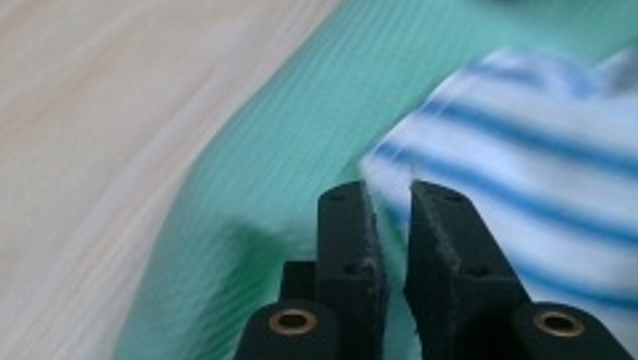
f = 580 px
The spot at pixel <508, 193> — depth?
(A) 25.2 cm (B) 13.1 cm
(B)
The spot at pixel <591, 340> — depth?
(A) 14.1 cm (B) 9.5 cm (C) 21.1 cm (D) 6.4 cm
(D)
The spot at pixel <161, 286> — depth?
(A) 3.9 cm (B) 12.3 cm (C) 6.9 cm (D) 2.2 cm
(B)
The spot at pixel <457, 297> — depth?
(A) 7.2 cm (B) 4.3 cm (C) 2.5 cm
(A)
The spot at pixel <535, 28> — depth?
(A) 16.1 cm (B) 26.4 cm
(A)
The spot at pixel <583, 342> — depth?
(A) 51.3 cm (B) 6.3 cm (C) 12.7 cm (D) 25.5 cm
(B)
